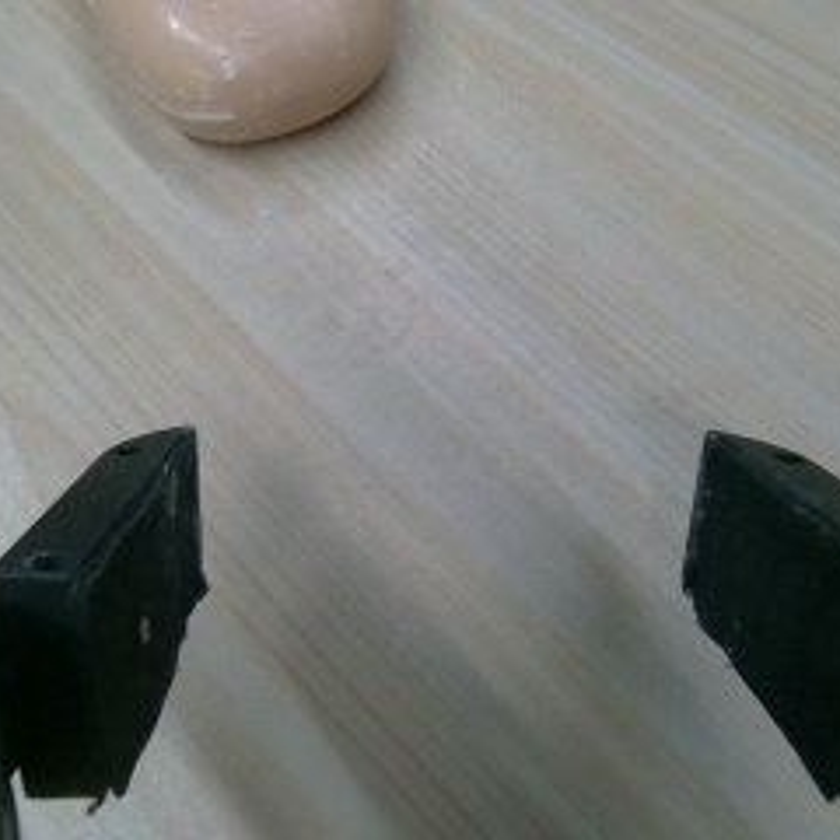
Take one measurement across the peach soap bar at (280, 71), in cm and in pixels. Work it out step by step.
Physical size ≈ 4.6 cm
Edge pixels: (131, 71), (379, 71)
Size in the image = 379 − 131 = 248 px
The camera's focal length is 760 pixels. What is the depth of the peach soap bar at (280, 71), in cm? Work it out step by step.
Distance from the camera = focal length × physical size ÷ size in the image = 760 × 4.6 ÷ 248 = 14.1 cm
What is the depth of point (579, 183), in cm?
14.6
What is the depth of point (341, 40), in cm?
13.4
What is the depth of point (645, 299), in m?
0.14
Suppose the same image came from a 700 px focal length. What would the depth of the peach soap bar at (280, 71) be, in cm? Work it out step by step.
Distance from the camera = focal length × physical size ÷ size in the image = 700 × 4.6 ÷ 248 = 13.0 cm
